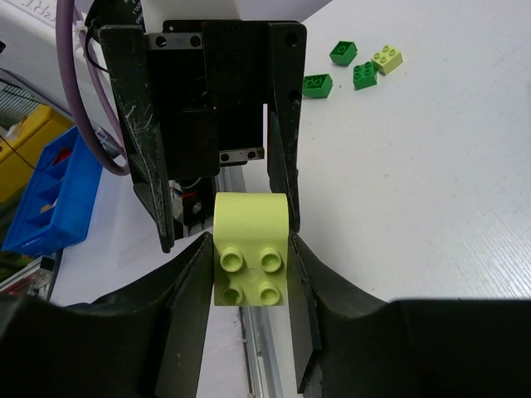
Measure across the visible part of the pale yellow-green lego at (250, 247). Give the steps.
Physical size ≈ 4.9 cm
Edges: (249, 305), (252, 193)
Size in pixels = sqrt((252 - 249)^2 + (305 - 193)^2) = 112 px
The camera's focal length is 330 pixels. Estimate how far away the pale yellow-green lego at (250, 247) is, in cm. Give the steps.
Depth = focal length * physical size / size in pixels = 330 * 4.9 / 112 = 14.4 cm
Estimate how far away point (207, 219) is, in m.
0.553
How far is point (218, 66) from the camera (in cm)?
19.8
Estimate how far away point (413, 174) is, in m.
0.392
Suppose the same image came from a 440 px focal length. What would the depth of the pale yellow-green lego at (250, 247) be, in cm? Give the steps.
Depth = focal length * physical size / size in pixels = 440 * 4.9 / 112 = 19.2 cm
